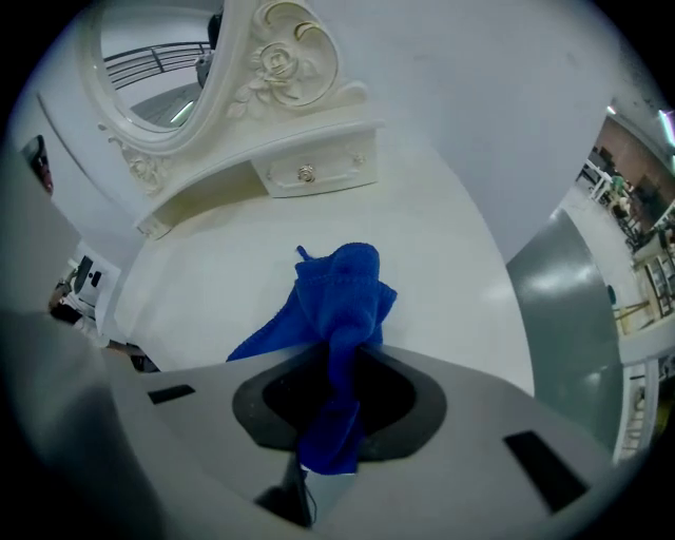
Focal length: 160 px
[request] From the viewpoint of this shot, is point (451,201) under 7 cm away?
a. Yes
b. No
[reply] b.
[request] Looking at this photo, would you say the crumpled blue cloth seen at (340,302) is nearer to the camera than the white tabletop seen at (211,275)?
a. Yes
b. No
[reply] a.
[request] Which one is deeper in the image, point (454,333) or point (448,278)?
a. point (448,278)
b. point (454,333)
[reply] a.
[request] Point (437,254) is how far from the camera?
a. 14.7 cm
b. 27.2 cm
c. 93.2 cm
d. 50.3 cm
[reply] a.
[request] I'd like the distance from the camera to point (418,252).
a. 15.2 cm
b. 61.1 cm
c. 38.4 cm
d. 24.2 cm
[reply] a.
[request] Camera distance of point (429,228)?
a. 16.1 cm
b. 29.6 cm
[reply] a.
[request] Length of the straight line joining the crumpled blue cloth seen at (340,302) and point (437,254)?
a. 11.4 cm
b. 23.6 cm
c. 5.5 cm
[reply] a.
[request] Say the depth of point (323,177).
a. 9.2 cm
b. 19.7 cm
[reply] b.
